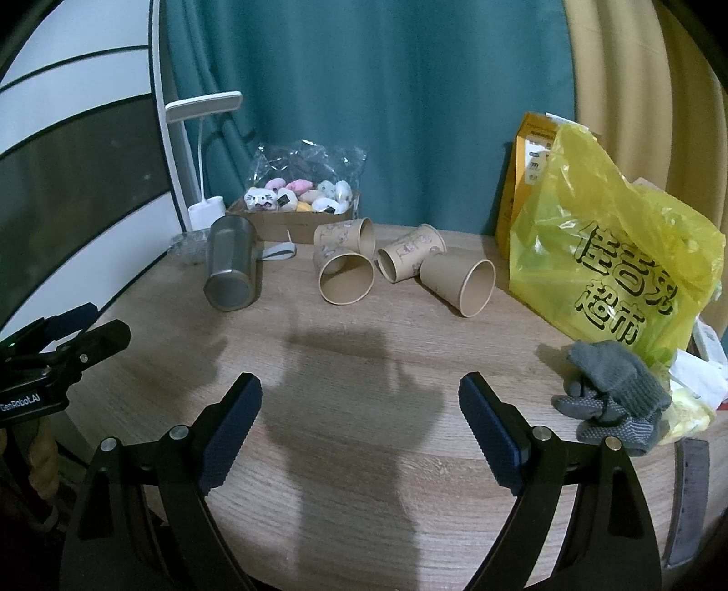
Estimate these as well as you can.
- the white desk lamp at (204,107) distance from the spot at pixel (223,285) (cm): 35
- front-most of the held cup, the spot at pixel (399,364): can't see any held cup
